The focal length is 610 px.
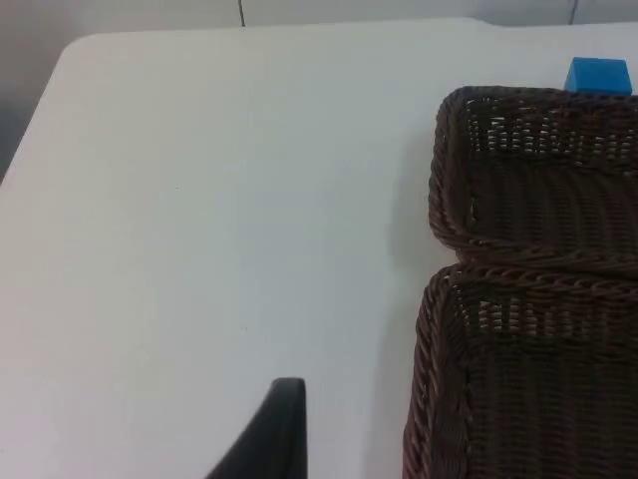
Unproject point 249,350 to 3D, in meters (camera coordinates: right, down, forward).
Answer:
(-0.053, 0.072, 0.444)

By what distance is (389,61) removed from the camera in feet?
2.227

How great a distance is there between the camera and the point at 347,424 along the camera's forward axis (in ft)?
1.329

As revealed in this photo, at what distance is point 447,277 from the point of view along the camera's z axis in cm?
40.9

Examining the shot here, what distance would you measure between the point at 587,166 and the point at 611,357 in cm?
19.2

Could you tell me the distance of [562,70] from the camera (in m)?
0.658

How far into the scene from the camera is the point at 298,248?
0.505m

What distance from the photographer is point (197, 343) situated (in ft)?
1.475

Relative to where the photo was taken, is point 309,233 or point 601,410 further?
point 309,233

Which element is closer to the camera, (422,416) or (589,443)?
(422,416)

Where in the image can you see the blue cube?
(598, 75)

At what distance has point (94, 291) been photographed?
0.484 m

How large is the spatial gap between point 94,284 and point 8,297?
0.066 meters

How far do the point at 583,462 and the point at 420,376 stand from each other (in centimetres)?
11.7

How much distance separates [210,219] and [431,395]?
0.262m

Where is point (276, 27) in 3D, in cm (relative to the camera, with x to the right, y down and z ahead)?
(-5.5, -26.6, 73.2)

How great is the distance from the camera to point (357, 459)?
0.390m

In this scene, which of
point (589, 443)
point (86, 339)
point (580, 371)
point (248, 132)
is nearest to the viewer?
point (589, 443)
